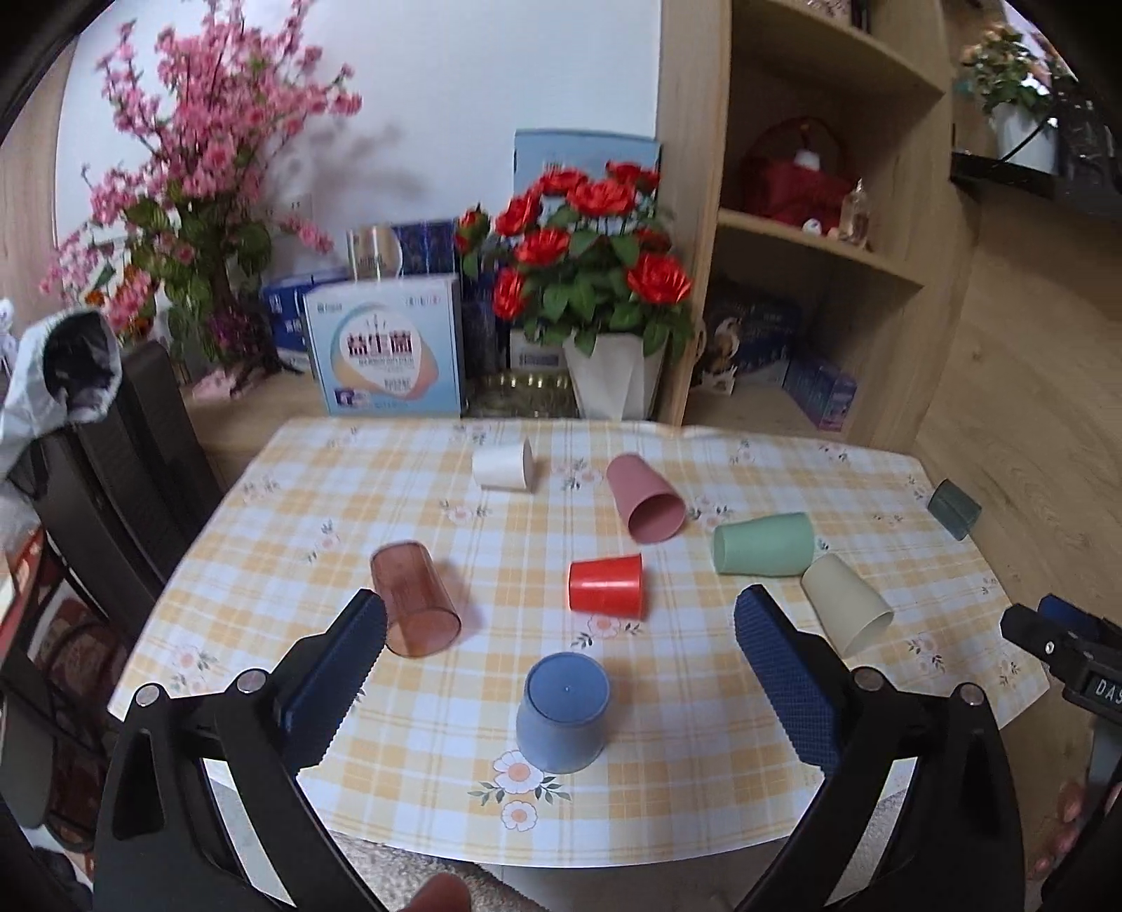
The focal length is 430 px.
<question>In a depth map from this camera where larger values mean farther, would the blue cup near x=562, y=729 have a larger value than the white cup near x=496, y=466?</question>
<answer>no</answer>
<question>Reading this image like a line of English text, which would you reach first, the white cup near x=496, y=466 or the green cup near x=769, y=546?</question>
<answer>the white cup</answer>
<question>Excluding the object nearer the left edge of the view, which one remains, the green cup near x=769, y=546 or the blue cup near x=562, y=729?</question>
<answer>the green cup</answer>
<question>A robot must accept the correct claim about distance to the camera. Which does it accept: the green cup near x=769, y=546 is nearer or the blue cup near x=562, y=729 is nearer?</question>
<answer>the blue cup is nearer</answer>
